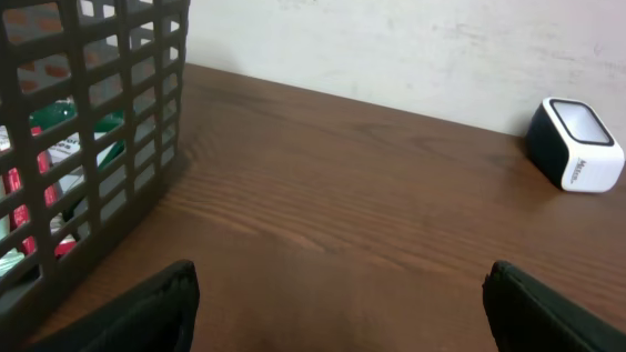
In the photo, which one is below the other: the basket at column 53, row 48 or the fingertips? the fingertips
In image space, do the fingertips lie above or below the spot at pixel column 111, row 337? above
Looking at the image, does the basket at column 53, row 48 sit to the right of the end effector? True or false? false
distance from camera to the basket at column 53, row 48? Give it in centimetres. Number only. 16.7
